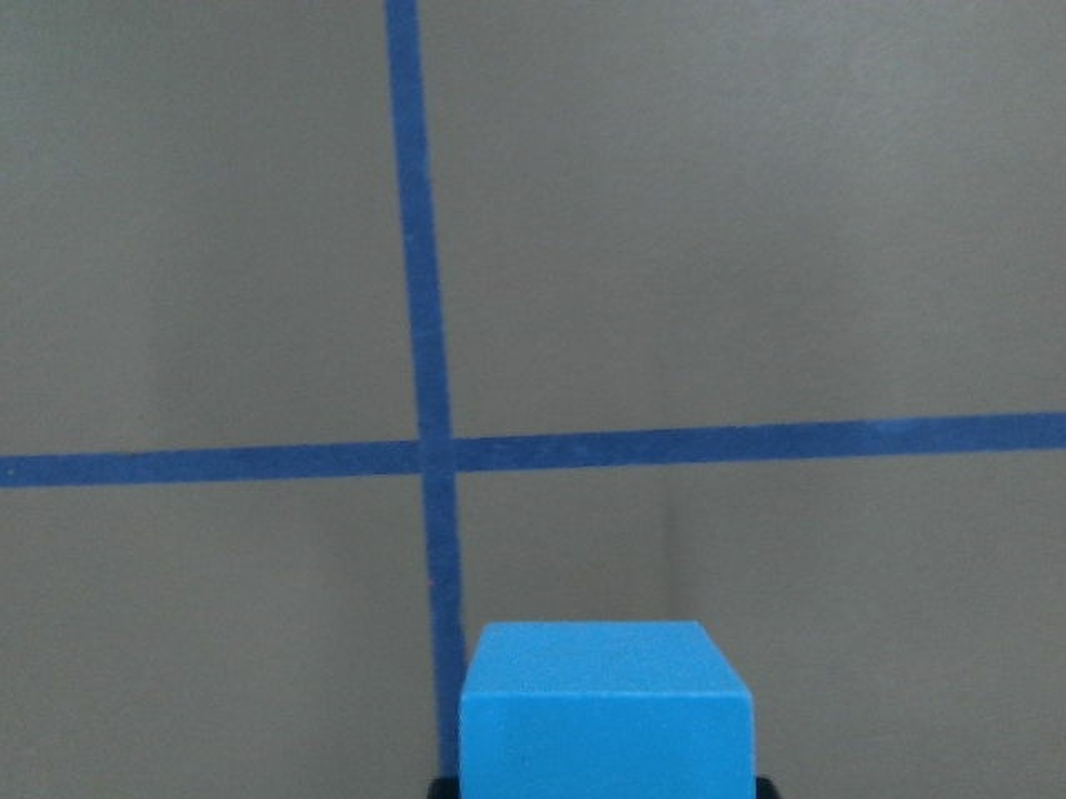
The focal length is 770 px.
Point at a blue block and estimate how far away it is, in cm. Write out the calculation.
Location: (578, 708)
Edges: (462, 710), (752, 710)
Size in pixels = 752 - 462 = 290 px
True size ~ 4.7 cm
Depth = focal length * true size / size in pixels = 770 * 4.7 / 290 = 12.5 cm
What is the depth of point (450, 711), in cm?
22.2
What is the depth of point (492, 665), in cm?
13.8
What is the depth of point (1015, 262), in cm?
20.6
